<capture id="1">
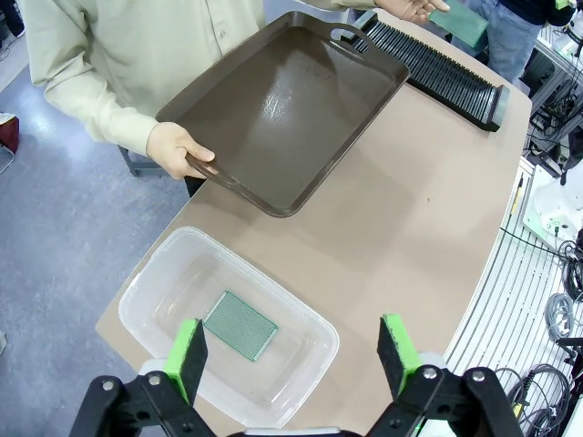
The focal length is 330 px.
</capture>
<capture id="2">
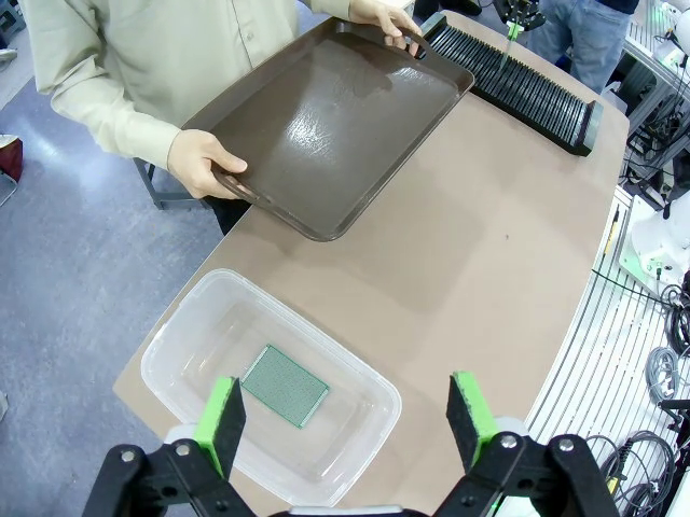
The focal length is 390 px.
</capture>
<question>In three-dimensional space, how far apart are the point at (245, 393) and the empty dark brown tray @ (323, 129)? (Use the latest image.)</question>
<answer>Approximately 413 mm.</answer>
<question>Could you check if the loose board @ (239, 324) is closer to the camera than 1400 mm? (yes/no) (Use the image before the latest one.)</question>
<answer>Yes.</answer>
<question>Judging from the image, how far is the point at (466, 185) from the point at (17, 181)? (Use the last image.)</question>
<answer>It comes to 2345 mm.</answer>
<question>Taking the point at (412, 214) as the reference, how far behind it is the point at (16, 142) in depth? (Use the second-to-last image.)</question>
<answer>Just about 974 mm.</answer>
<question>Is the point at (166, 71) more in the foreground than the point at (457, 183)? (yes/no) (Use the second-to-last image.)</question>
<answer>Yes.</answer>
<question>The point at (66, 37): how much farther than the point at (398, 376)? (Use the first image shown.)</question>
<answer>by 271 mm</answer>
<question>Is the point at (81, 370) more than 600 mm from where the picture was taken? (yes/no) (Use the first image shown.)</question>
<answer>Yes.</answer>
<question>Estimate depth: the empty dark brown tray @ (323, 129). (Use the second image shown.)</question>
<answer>Close to 539 mm.</answer>
